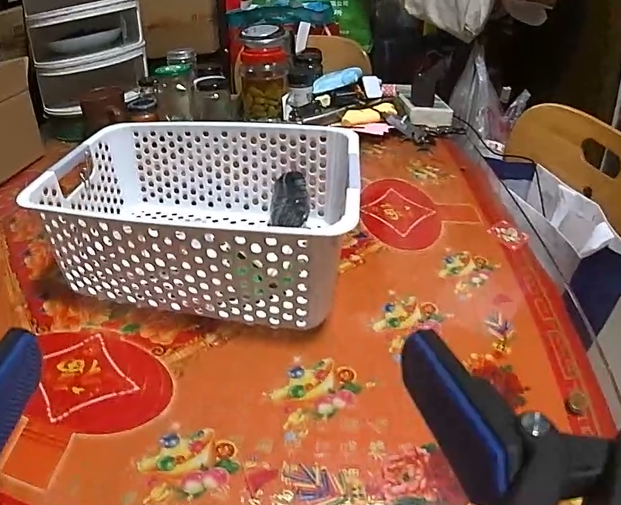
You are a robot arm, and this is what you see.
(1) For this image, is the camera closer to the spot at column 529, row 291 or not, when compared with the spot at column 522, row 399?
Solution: no
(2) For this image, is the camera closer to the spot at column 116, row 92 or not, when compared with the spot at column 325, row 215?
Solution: no
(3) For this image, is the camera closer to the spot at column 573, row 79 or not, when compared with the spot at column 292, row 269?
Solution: no
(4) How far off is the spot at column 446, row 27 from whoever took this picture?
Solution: 33 in
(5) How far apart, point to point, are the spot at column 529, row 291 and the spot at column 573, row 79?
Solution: 40 in
